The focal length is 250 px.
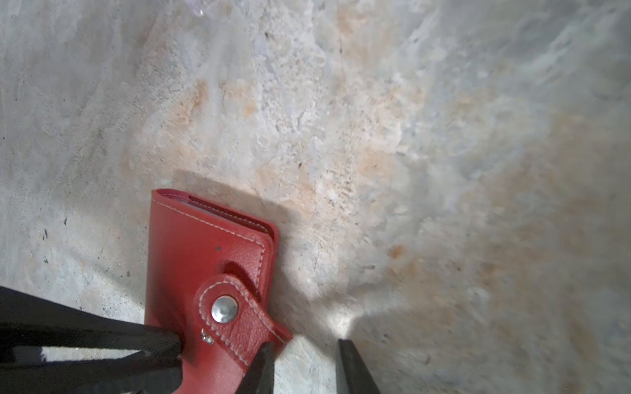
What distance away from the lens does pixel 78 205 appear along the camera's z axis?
0.646 feet

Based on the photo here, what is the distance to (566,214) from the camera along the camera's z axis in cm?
7.0

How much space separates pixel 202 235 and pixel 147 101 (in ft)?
0.31

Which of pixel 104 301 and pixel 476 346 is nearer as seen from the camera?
pixel 476 346

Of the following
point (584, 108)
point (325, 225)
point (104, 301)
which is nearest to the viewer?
point (584, 108)

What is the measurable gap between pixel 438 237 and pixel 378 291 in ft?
0.09

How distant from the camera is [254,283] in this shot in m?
0.10

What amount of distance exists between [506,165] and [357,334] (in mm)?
72

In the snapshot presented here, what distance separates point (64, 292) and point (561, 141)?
1.132 feet

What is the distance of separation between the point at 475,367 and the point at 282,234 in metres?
0.08

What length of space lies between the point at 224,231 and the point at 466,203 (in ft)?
0.30

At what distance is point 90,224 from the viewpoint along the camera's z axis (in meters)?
0.19

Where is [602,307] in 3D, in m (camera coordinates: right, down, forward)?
(0.074, 0.027, 0.067)

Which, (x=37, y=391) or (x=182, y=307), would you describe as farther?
(x=182, y=307)

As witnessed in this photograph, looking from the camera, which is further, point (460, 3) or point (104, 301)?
point (104, 301)

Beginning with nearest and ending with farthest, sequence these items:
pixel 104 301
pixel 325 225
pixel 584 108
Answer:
1. pixel 584 108
2. pixel 325 225
3. pixel 104 301

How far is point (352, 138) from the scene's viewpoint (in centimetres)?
9.5

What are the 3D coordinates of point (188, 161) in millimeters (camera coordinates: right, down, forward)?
(-69, -17, 136)

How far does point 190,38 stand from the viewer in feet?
0.43

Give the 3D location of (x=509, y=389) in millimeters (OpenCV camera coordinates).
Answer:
(58, 54, 75)

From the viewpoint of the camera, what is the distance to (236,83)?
120 mm

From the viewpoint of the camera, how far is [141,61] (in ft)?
0.50

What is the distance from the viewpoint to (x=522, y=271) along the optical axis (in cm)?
7.4
